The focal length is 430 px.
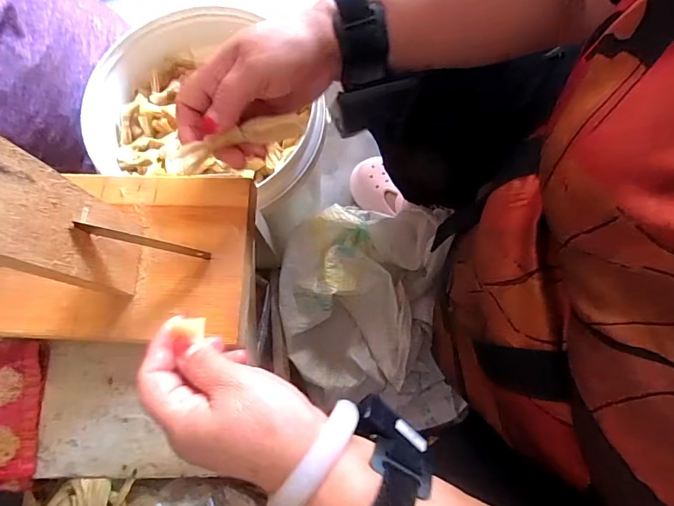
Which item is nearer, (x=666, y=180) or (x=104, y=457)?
(x=666, y=180)

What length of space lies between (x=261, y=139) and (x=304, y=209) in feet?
1.570

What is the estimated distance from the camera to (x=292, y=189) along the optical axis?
53.7cm

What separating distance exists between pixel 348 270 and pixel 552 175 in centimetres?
36.4

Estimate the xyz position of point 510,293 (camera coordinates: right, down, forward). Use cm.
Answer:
(11.8, 2.7, 29.1)

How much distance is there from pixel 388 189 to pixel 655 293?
596 mm

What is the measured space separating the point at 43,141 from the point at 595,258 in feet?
2.371

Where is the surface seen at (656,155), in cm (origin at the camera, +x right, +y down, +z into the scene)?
(14.4, -4.4, 19.3)

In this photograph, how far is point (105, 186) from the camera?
0.367 m

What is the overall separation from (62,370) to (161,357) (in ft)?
0.510

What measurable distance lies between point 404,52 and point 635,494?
1.027 ft

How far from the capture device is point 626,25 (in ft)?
0.715

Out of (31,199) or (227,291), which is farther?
(227,291)

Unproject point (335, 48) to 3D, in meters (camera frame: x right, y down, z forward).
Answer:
(-0.001, -0.146, 0.305)

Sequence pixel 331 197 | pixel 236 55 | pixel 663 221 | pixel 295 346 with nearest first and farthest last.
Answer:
pixel 663 221 → pixel 236 55 → pixel 295 346 → pixel 331 197

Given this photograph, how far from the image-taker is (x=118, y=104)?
592 mm

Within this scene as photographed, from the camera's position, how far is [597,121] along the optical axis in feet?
0.729

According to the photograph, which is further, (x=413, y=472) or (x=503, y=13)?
(x=503, y=13)

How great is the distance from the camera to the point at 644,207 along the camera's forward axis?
0.632ft

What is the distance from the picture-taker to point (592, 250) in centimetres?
21.8

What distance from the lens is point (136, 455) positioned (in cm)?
33.2

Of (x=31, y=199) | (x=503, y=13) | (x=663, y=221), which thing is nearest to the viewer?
(x=663, y=221)

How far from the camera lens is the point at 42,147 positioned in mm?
635
